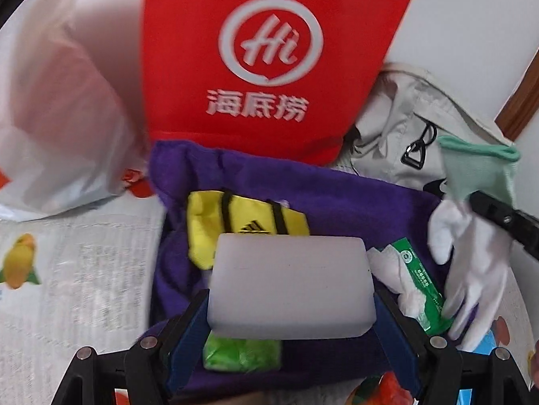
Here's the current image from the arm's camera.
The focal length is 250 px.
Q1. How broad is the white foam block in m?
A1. My estimate is 0.051 meters.

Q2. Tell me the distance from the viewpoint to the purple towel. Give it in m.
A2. Its depth is about 0.287 meters.

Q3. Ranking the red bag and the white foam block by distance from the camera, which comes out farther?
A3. the red bag

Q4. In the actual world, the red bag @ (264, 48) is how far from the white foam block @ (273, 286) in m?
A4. roughly 0.185 meters

